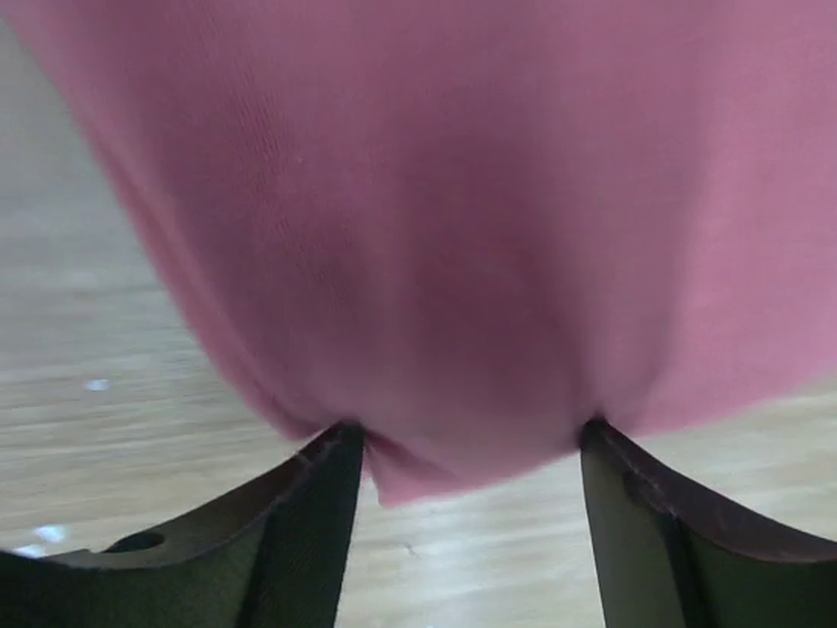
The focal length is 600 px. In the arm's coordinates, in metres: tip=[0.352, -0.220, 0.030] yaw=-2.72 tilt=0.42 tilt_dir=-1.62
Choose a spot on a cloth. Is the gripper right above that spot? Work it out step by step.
Cloth: at (465, 221)
Going straight down, the gripper lands at: (469, 410)
Offset right in the picture ≈ -0.001 m
Offset up in the picture ≈ 0.052 m
Picture right, in the arm's axes = (cos(yaw), sin(yaw)) = (cos(-2.72), sin(-2.72)) = (-0.912, -0.409)
Picture up, in the arm's axes = (-sin(yaw), cos(yaw)) = (0.409, -0.912)
Move = offset right * picture right + offset up * picture up = -0.001 * (-0.912, -0.409) + 0.052 * (0.409, -0.912) = (0.022, -0.047) m
Goal = tip + move = (0.352, -0.220) + (0.022, -0.047) = (0.374, -0.267) m
Distance to move = sqrt(0.022^2 + (-0.047)^2) = 0.052 m
Lined up (within 0.02 m)? 0.052 >= 0.02, so no
